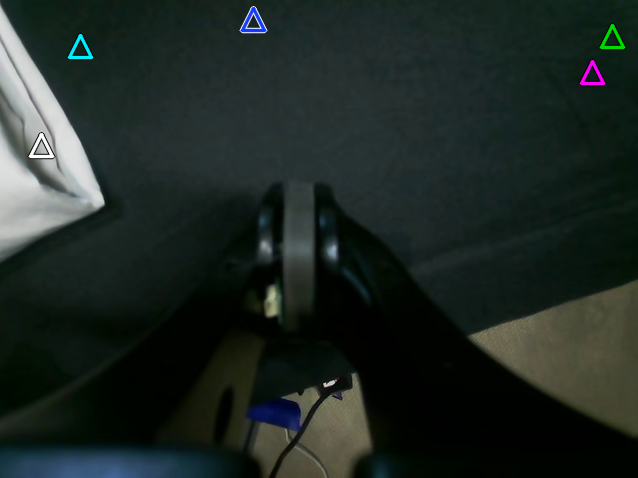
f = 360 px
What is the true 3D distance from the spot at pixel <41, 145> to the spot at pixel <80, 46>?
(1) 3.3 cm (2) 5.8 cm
2
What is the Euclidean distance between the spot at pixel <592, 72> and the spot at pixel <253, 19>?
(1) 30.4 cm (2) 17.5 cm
2
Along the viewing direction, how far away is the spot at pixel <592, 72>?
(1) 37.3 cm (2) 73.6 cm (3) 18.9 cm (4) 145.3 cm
3
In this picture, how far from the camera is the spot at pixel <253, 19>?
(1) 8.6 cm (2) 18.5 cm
2
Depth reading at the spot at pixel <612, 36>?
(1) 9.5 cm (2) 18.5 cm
2
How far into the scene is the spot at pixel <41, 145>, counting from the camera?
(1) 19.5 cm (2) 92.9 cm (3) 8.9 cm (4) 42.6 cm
1
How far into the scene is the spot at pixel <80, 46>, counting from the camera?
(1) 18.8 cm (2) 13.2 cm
1
